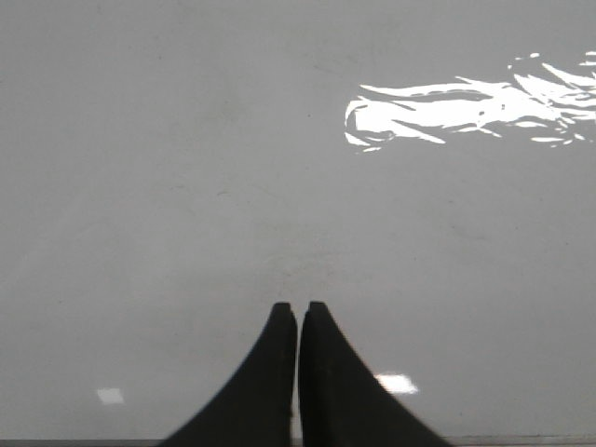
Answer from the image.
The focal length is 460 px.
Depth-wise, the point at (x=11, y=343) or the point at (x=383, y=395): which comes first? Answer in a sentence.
In the comparison between the point at (x=11, y=343) and the point at (x=383, y=395), the closer to the camera is the point at (x=383, y=395).
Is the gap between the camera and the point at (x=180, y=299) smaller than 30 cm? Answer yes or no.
yes
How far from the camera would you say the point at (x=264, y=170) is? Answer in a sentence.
Relative to the camera, the point at (x=264, y=170) sits at a depth of 23.2 cm.
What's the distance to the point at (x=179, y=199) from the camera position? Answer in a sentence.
The range from the camera to the point at (x=179, y=199) is 23.3 cm.
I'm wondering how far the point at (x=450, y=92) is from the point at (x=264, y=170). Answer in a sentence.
The distance from the point at (x=264, y=170) to the point at (x=450, y=92) is 10.1 cm.
